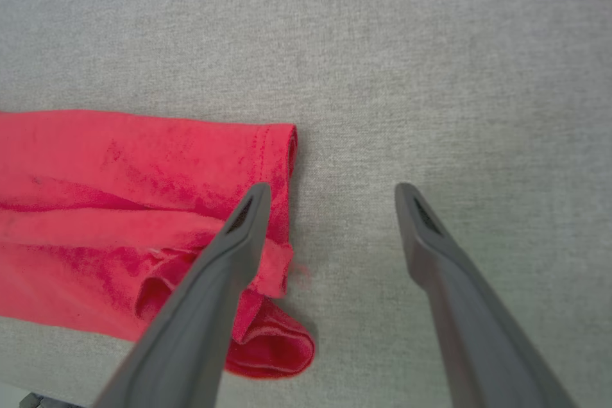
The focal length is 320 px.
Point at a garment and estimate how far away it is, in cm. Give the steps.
Location: (79, 200)
Edge pixels: (109, 334), (124, 114)
Size in pixels = sqrt((124 - 109)^2 + (334 - 114)^2) = 221 px
Actual size: about 12.5 cm
Distance from the camera = focal length * actual size / size in pixels = 320 * 12.5 / 221 = 18.1 cm
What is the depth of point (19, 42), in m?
0.23
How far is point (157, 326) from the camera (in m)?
0.06
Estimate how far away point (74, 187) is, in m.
0.18
